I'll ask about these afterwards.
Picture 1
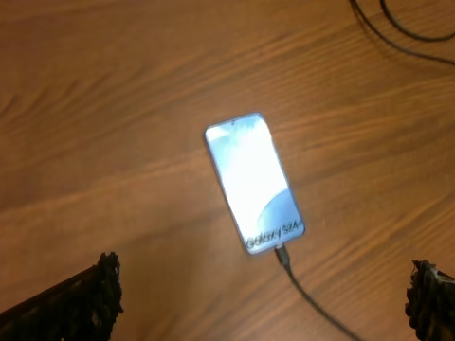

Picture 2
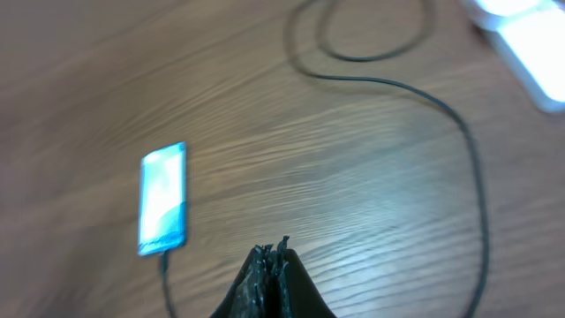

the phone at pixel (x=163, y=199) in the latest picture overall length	0.159 m.
